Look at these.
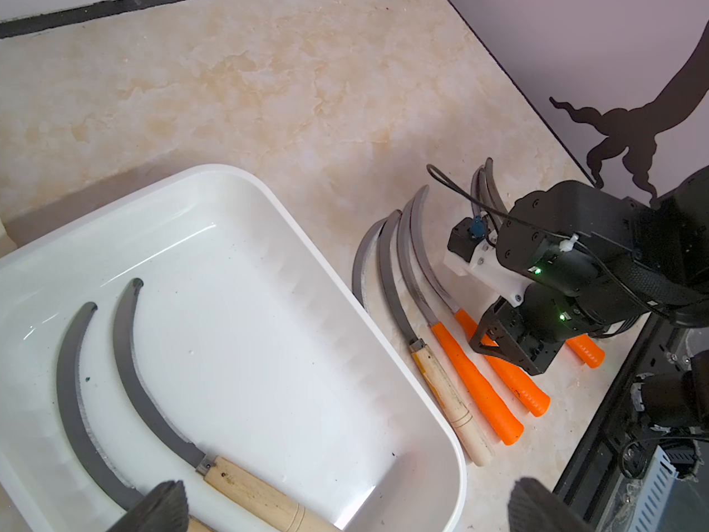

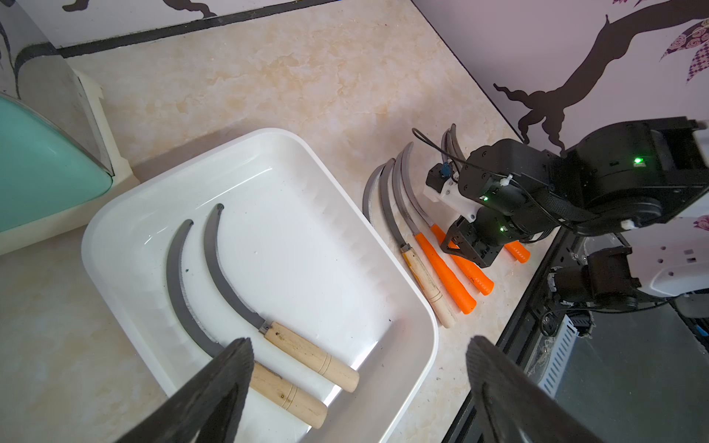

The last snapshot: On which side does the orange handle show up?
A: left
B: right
B
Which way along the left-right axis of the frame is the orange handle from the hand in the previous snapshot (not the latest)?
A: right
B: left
A
